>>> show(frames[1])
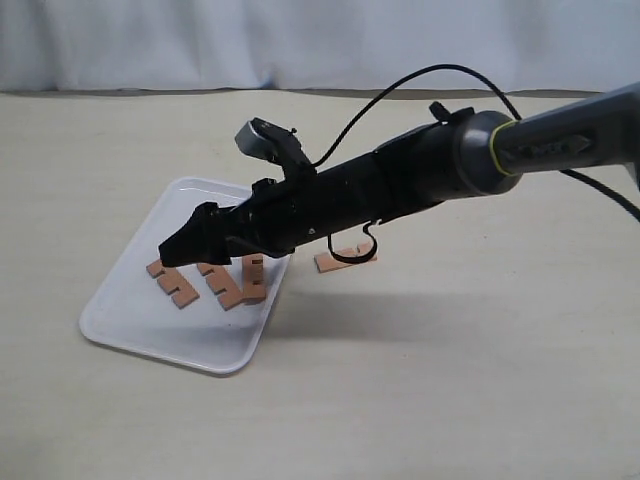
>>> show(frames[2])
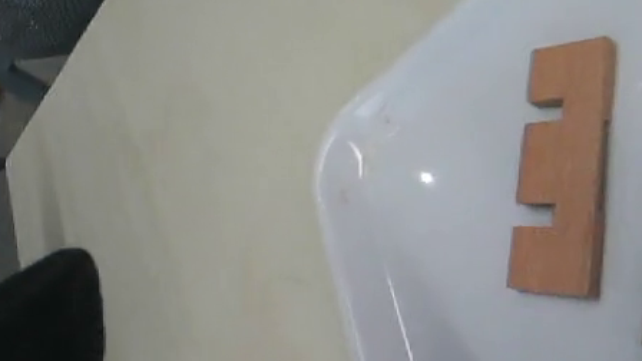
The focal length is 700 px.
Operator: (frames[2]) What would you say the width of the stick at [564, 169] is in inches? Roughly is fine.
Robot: Around 1 inch across.
